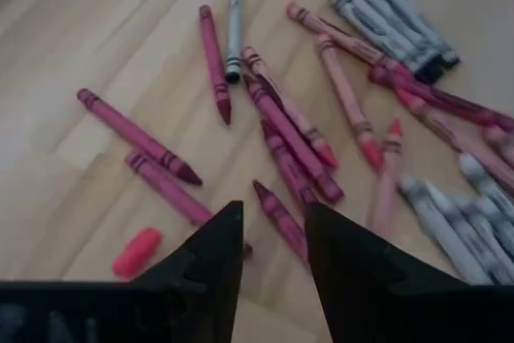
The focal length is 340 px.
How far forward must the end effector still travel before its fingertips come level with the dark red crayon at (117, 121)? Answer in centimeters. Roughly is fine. That'd be 8 cm.
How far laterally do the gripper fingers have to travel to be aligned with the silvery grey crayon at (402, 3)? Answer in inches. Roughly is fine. For the silvery grey crayon at (402, 3): 4 in right.
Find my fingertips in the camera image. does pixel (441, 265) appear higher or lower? In the camera image, pixel (441, 265) appears lower than the fingertips.
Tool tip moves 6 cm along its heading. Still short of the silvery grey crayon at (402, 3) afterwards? yes
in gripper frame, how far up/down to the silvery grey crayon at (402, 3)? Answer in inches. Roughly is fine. The gripper's vertical error to the silvery grey crayon at (402, 3), expressed in its own frame, is 3 in up.
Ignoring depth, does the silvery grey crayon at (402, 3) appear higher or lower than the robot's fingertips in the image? In the image, the silvery grey crayon at (402, 3) appears higher than the robot's fingertips.
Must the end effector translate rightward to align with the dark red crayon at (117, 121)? no
